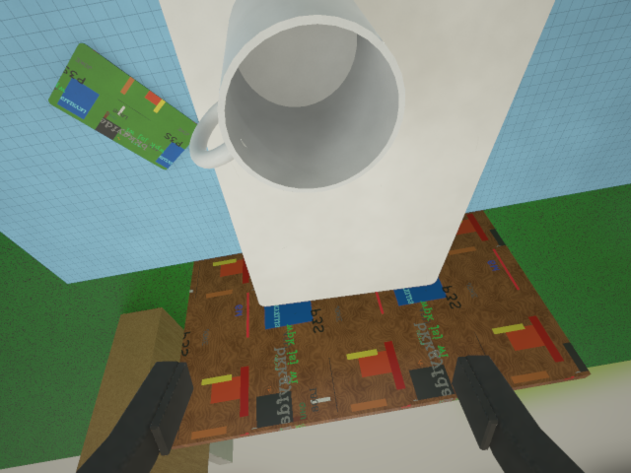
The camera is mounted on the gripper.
Is the camera closer to the card seen at [121, 108] than to the point at [401, 232]? yes
What's the depth to the point at [299, 97] (cm)? approx. 24.2 cm
I want to know how far the point at [532, 252] is from the camera. Answer in cm. approx. 197.3 cm
please estimate depth for the point at [300, 100]
Answer in cm. approx. 24.4 cm
camera to the point at [143, 169] distance pls
Answer in cm. approx. 27.9 cm
